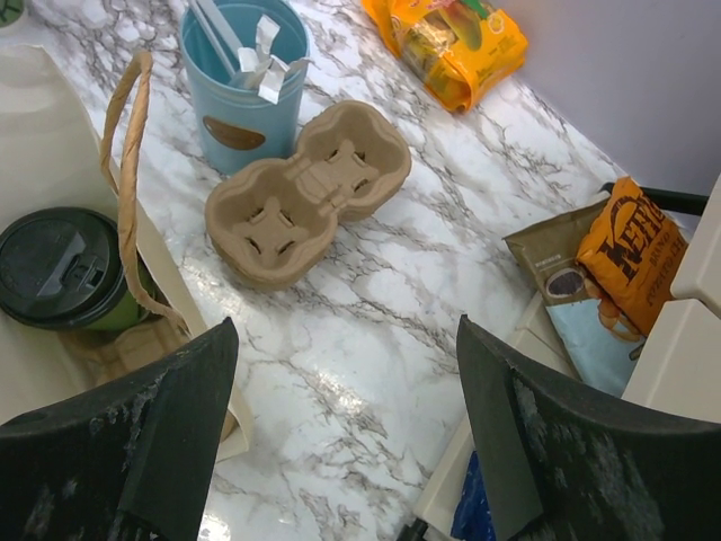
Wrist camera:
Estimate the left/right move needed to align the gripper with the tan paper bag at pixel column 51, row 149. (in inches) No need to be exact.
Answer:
left: 7
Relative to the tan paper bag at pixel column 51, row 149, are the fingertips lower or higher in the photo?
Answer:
lower
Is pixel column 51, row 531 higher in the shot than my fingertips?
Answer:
no
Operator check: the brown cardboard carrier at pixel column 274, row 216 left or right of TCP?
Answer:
left
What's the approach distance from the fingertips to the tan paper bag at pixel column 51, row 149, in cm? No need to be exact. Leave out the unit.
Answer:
15
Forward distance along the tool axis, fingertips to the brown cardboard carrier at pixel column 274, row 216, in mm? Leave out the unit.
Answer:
249
